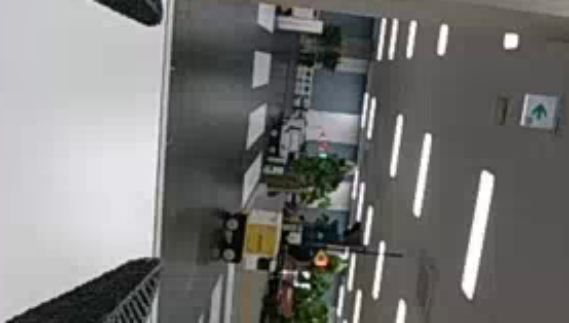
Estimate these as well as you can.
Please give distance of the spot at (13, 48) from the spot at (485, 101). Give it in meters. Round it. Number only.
4.56
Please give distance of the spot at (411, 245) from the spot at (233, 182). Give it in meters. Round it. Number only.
2.91
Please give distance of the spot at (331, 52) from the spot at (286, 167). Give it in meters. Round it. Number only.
3.30
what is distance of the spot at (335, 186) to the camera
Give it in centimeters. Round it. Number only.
948
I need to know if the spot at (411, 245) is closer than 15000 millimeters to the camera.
yes
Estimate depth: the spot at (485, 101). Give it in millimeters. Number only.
4269
